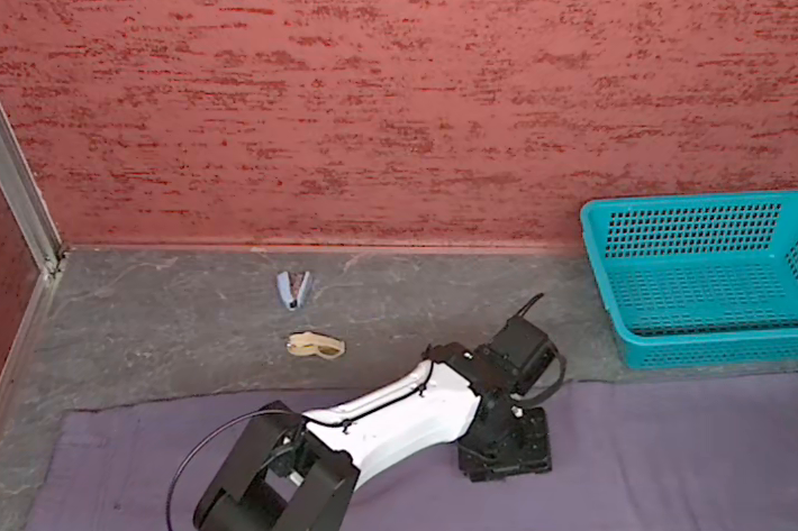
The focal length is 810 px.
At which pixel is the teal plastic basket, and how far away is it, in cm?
(730, 274), 121.4 cm
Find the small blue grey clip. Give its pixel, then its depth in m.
(290, 285), 1.171 m
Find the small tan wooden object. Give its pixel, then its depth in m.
(306, 342), 1.104 m
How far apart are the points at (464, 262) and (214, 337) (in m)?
0.388
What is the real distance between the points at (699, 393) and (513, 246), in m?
0.371
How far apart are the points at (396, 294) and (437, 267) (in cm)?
8.6
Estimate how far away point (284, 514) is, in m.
0.585
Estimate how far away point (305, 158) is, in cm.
113.1
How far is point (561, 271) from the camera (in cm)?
123.1
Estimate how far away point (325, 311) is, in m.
1.170
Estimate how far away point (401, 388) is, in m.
0.692
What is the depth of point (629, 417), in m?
1.078
